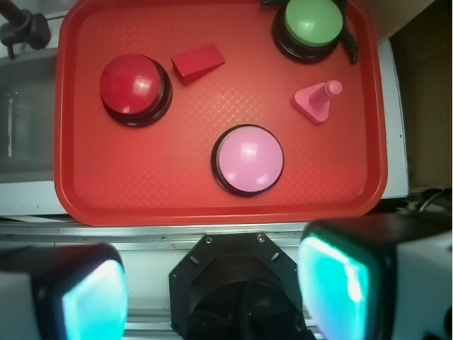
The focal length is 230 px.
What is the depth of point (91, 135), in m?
0.282
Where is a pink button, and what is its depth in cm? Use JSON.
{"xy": [249, 159], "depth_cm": 25.1}
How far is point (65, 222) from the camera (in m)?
0.278
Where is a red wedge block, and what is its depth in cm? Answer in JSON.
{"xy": [197, 63], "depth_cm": 27.7}
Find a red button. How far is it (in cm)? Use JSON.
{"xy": [133, 86], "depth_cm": 24.7}
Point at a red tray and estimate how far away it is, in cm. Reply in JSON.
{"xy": [142, 192], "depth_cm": 28.1}
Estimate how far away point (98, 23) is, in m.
0.289
